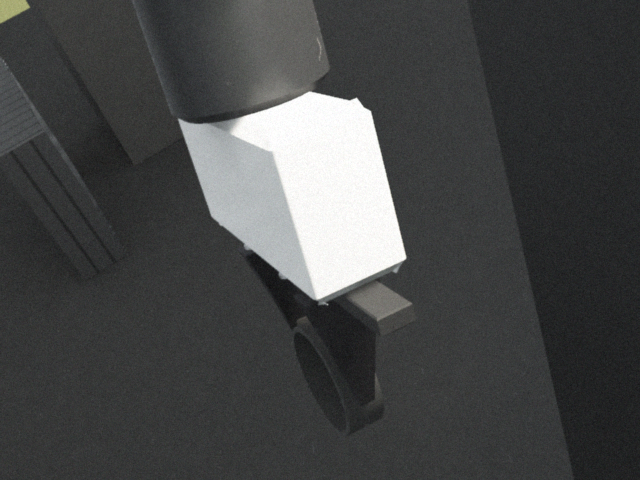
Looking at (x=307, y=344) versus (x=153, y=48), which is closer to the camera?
(x=153, y=48)

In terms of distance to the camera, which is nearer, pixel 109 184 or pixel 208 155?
pixel 208 155

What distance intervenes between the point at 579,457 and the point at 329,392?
62.5 centimetres

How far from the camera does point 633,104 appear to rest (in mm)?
424

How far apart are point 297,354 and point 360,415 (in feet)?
0.14

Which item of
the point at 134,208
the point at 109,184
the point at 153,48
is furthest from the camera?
the point at 109,184

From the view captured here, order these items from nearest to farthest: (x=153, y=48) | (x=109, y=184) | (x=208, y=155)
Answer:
(x=153, y=48) < (x=208, y=155) < (x=109, y=184)

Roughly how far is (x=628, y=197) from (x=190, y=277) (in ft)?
5.39

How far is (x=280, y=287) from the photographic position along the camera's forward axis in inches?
11.28

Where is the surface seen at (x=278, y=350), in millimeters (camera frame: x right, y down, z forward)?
(-93, 248, 1725)

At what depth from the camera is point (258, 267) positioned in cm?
28.1

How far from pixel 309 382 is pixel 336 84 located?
2.30 metres

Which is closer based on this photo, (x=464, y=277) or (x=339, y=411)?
(x=339, y=411)

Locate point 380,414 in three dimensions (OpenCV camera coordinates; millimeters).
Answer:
(21, 61, 270)

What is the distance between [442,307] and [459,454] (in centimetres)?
36.4

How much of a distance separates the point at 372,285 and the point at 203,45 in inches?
3.19

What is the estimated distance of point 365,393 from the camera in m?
0.26

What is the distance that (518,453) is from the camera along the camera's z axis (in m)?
1.35

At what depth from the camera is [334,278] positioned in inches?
8.28

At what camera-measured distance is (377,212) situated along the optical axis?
21.1 centimetres

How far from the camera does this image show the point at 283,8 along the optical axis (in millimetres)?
211

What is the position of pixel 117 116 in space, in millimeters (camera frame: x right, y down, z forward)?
(-650, -396, 2460)

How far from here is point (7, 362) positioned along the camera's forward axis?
79.45 inches
